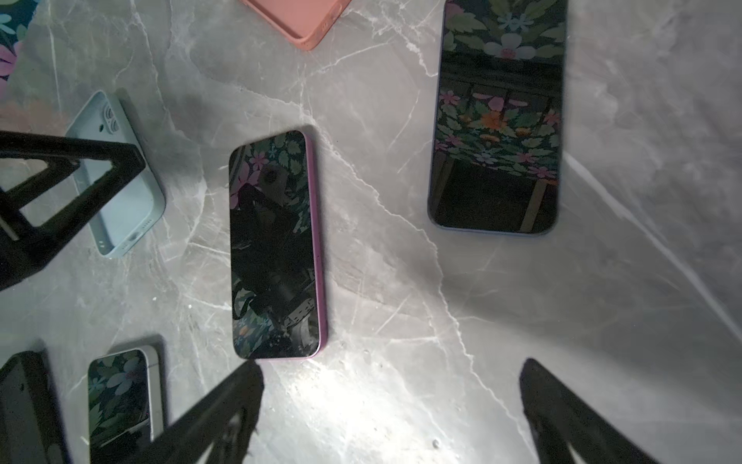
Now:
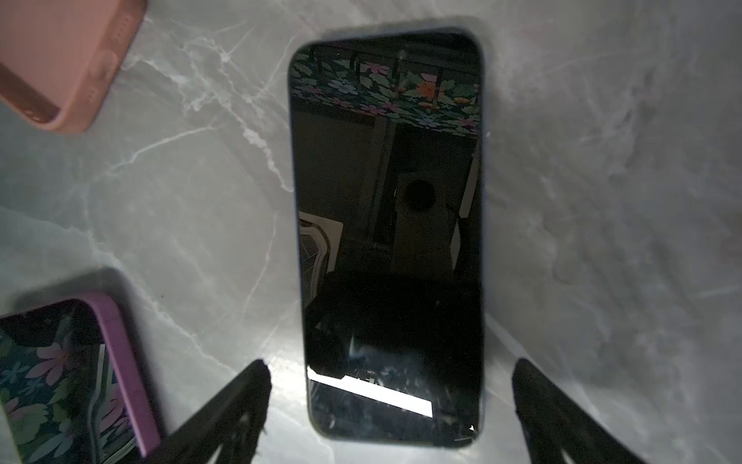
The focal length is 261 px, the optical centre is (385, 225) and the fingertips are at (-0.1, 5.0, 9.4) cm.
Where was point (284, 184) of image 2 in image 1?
[427, 72]
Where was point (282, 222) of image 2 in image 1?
[423, 94]
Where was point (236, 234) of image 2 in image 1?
[392, 102]
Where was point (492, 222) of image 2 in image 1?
[569, 90]
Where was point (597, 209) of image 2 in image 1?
[649, 79]
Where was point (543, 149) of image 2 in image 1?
[607, 44]
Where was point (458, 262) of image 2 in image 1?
[545, 112]
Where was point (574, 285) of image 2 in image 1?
[632, 130]
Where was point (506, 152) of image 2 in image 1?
[580, 47]
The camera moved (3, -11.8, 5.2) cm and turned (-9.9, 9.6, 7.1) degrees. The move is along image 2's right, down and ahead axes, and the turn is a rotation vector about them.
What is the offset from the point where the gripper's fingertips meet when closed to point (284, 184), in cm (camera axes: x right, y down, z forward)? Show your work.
Same point in image 1: (427, 72)
Lens distortion: small
Without the rotation = (427, 72) rotated by (9.9, -9.6, -7.1) degrees = (361, 3)
Parallax in y = 3 - 184 = -181 px
Pixels from centre = 3 - 225 = -222 px
Depth = (focal length · move down - pixels from centre · move ahead) / parallax = (261 · (-11.8) - (-222) · 5.2) / (-181) = (-3079.8 - (-1154.4)) / (-181) = -1925.4 / (-181) = 10.6 cm
Right of the camera = (x - centre x) · depth / focal length = (284 - 385) · 10.6 / 261 = -4.1 cm
Down from the camera = (y - centre y) · depth / focal length = (184 - 225) · 10.6 / 261 = -1.7 cm
Offset = (right, down, depth) - fingertips = (-4.1, -1.7, 10.6) - (-0.1, 5.0, 9.4) = (-4.0, -6.7, 1.2) cm
Between the fingers? no
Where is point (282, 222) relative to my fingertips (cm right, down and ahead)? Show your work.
Same point in image 1: (423, 94)
Lens distortion: small
Without the rotation = (423, 94) rotated by (9.9, -9.6, -7.1) degrees = (360, 31)
Parallax in y = 31 - 222 = -191 px
Pixels from centre = 31 - 225 = -194 px
Depth = (focal length · move down - pixels from centre · move ahead) / parallax = (261 · (-11.8) - (-194) · 5.2) / (-191) = (-3079.8 - (-1008.8)) / (-191) = -2071 / (-191) = 10.8 cm
Right of the camera = (x - centre x) · depth / focal length = (282 - 385) · 10.8 / 261 = -4.3 cm
Down from the camera = (y - centre y) · depth / focal length = (222 - 225) · 10.8 / 261 = -0.1 cm
Offset = (right, down, depth) - fingertips = (-4.3, -0.1, 10.8) - (-0.1, 5.0, 9.4) = (-4.2, -5.1, 1.4) cm
Between the fingers? no
